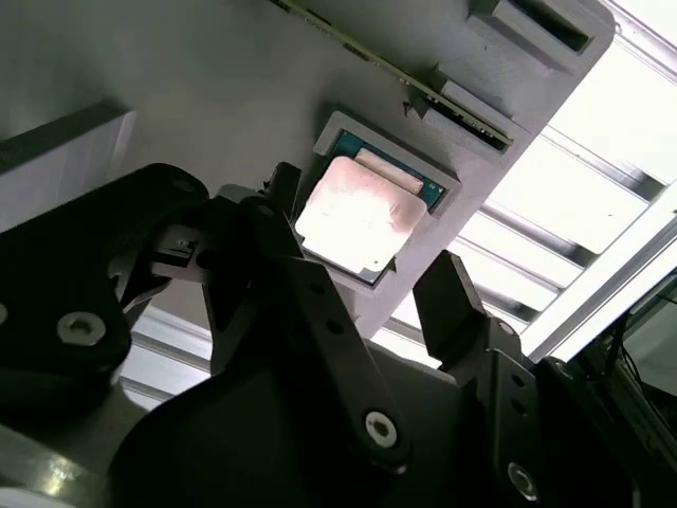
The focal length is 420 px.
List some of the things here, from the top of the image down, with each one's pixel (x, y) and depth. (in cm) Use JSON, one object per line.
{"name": "green memory module", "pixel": [442, 105], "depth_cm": 14.1}
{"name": "gray square socket holder", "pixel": [339, 122], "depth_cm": 15.2}

